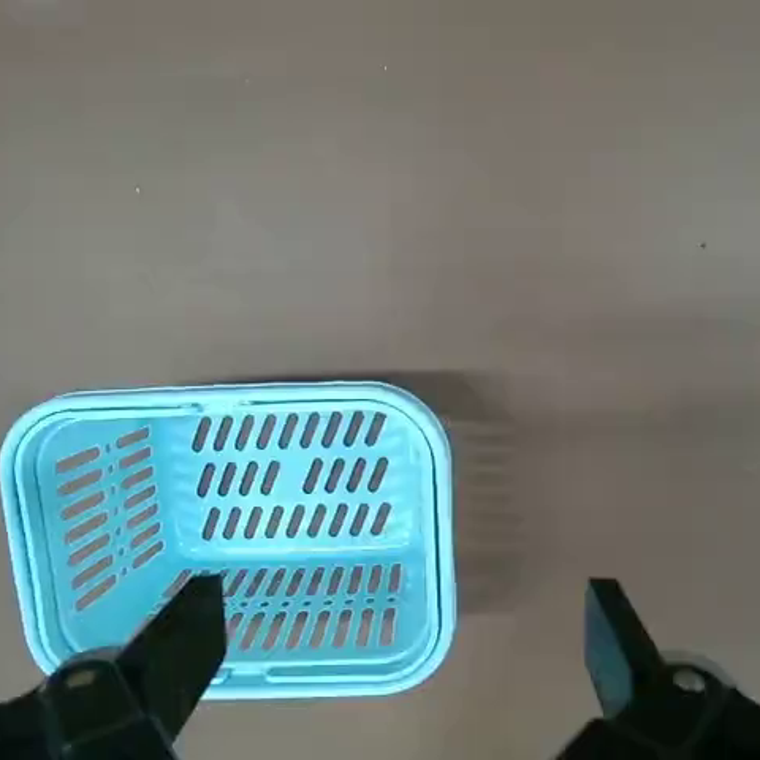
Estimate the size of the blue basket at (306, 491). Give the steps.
Physical span ≈ 32.0 cm
Edges: (11, 550), (450, 534)
Span in pixels = √((450 − 11)² + (550 − 534)²) = 439 px
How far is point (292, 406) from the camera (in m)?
0.43
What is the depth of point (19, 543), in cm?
44.3
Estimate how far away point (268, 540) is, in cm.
63.0
